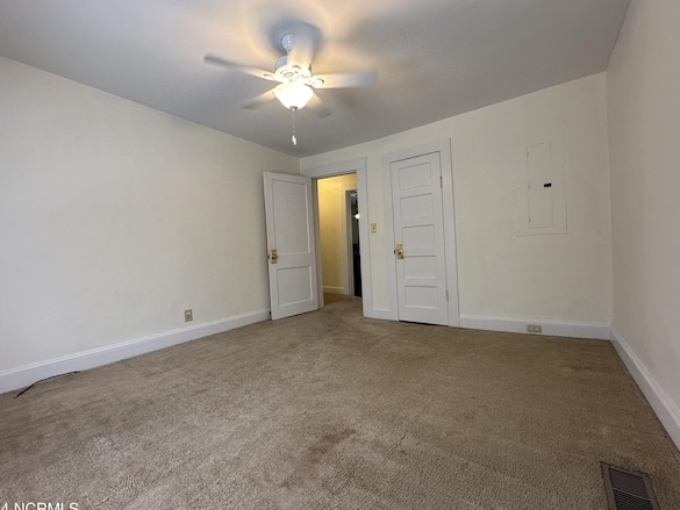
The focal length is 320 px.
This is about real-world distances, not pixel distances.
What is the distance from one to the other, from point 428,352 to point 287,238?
2.57 meters

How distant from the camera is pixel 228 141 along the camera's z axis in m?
4.02

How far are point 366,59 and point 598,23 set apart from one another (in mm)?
1545

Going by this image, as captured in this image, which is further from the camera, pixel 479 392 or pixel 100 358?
pixel 100 358

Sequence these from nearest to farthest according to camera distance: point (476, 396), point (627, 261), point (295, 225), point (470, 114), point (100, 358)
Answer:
point (476, 396) → point (627, 261) → point (100, 358) → point (470, 114) → point (295, 225)

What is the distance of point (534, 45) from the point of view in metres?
2.38

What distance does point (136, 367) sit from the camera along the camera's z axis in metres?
2.79

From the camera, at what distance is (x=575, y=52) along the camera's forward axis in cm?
250

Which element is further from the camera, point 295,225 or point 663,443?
point 295,225

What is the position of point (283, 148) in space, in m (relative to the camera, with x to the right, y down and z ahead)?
(-0.82, -1.53, 4.55)

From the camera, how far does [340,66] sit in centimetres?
256

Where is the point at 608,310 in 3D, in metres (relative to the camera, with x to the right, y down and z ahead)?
(2.43, 0.51, 2.94)

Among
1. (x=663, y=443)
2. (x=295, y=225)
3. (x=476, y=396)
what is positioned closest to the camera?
(x=663, y=443)

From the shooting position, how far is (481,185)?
138 inches

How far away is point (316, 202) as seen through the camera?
5167 mm

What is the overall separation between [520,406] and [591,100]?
9.05 feet

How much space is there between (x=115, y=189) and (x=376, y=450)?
3.17 m

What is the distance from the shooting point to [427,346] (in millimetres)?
3046

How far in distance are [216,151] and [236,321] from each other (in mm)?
2125

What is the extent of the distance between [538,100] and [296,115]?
240cm

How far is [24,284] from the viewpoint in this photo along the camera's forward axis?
250 centimetres

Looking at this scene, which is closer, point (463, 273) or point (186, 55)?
point (186, 55)

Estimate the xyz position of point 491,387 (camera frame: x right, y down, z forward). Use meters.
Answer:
(1.01, 0.89, 2.15)
